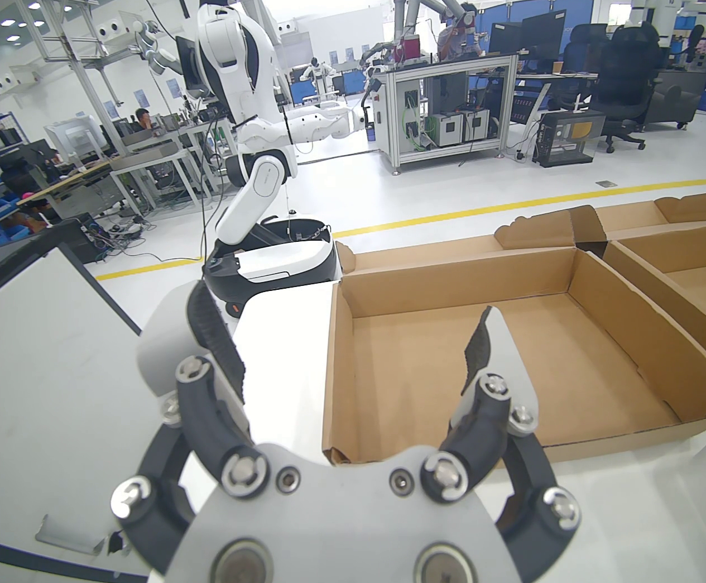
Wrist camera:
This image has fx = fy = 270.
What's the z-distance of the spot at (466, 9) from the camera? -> About 248 cm
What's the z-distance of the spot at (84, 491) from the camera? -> About 32 cm
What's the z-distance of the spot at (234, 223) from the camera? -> About 129 cm
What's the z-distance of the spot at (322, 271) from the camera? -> About 135 cm
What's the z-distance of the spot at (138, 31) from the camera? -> About 232 cm
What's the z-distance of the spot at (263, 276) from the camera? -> About 126 cm
